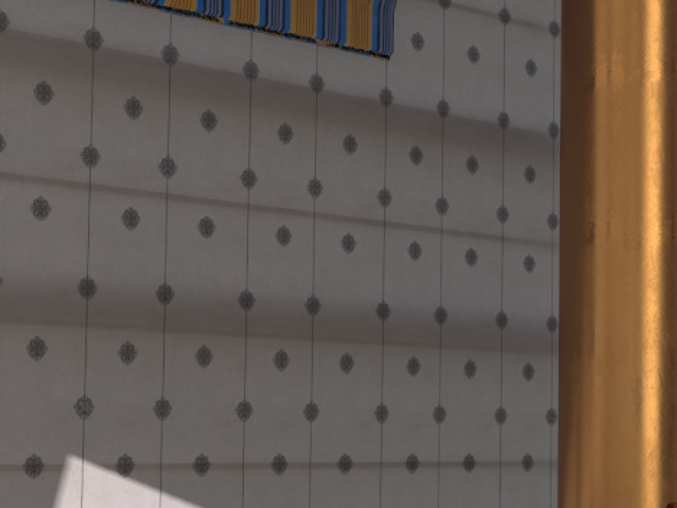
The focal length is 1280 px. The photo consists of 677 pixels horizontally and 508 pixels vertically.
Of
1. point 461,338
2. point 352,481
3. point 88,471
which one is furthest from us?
point 461,338

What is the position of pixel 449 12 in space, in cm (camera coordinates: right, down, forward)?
(49, -105, 571)

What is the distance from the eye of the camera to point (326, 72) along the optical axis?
530cm

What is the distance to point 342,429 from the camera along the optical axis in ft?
16.9

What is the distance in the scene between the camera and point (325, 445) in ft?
16.8

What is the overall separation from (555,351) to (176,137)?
209cm

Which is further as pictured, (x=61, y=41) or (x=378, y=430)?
(x=378, y=430)

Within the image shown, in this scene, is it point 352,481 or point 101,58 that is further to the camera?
point 352,481

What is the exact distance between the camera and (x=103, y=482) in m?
4.55

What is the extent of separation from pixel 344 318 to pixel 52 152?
53.7 inches

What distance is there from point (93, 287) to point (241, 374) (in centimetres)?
69

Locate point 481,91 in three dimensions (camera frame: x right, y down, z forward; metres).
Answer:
(0.64, -0.72, 5.77)

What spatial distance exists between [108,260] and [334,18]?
140 centimetres

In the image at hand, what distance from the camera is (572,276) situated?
3.88 meters

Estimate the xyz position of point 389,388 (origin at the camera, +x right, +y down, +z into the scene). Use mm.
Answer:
(211, 564, 5318)

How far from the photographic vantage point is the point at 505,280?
575cm

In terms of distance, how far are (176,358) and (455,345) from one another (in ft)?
4.44

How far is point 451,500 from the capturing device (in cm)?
545

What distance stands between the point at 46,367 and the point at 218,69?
134 centimetres

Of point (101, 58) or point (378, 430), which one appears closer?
point (101, 58)

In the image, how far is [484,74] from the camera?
5.79m

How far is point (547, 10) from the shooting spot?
605 centimetres

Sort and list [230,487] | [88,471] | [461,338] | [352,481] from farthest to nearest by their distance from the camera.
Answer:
1. [461,338]
2. [352,481]
3. [230,487]
4. [88,471]
